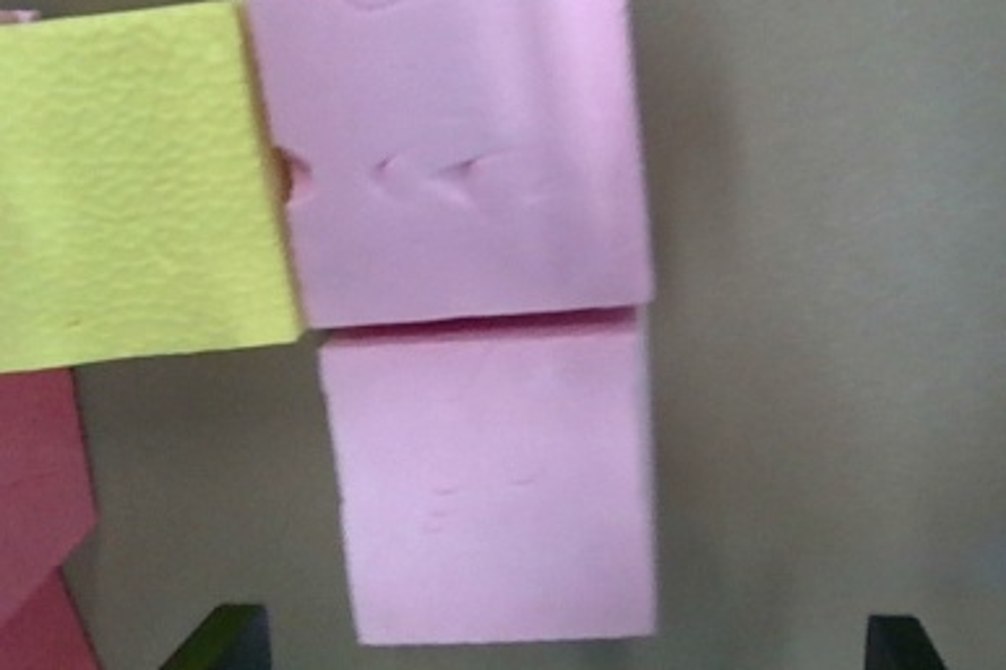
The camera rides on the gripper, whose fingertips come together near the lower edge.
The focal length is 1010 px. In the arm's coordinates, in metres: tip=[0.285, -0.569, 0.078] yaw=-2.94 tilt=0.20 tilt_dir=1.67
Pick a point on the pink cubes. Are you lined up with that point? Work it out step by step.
Pink cubes: at (496, 480)
Going straight down, the gripper lands at: (581, 574)
Gap right in the image ≈ -0.014 m
Gap up in the image ≈ 0.019 m
Image right, in the arm's axes = (cos(yaw), sin(yaw)) = (cos(-2.94), sin(-2.94)) = (-0.980, -0.200)
Image up, in the arm's axes = (-sin(yaw), cos(yaw)) = (0.200, -0.980)
Move = gap right · image right + gap up · image up = -0.014 · (-0.980, -0.200) + 0.019 · (0.200, -0.980) = (0.018, -0.016) m
Goal = tip + move = (0.285, -0.569) + (0.018, -0.016) = (0.303, -0.585) m
Distance to move = √(0.018² + (-0.016)²) = 0.024 m
Lined up (within 0.02 m)? 0.024 ≥ 0.02, so no
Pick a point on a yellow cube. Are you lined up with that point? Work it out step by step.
Yellow cube: at (95, 183)
Going straight down, the gripper lands at: (581, 574)
Gap right in the image ≈ -0.080 m
Gap up in the image ≈ 0.075 m
Image right, in the arm's axes = (cos(yaw), sin(yaw)) = (cos(-2.94), sin(-2.94)) = (-0.980, -0.200)
Image up, in the arm's axes = (-sin(yaw), cos(yaw)) = (0.200, -0.980)
Move = gap right · image right + gap up · image up = -0.080 · (-0.980, -0.200) + 0.075 · (0.200, -0.980) = (0.093, -0.057) m
Goal = tip + move = (0.285, -0.569) + (0.093, -0.057) = (0.378, -0.626) m
Distance to move = √(0.093² + (-0.057)²) = 0.109 m
Lined up (within 0.02 m)? 0.109 ≥ 0.02, so no
